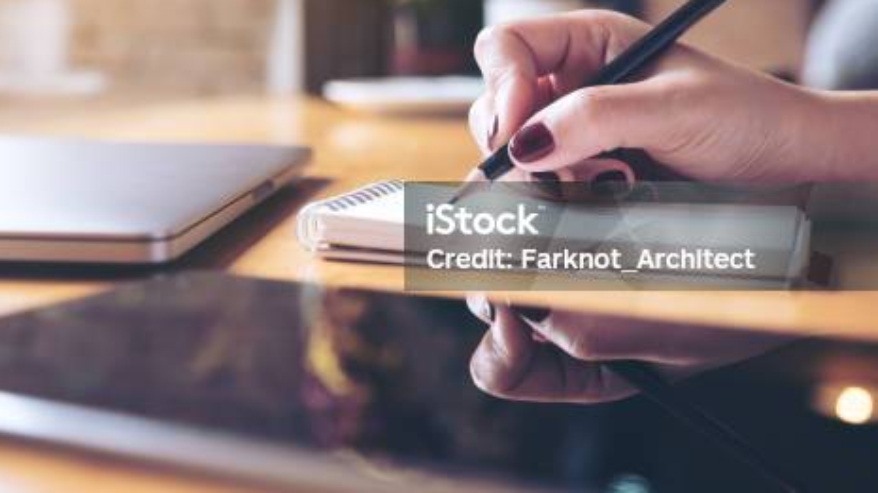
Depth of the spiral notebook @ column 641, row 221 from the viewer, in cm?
47.4cm.
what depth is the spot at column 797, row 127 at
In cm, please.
51.8cm.
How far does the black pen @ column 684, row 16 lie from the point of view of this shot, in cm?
51.0cm.
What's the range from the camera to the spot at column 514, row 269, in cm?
47.0cm.
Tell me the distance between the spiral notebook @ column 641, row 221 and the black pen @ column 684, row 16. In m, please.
0.072m.
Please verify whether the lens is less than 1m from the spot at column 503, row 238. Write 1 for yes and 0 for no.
1
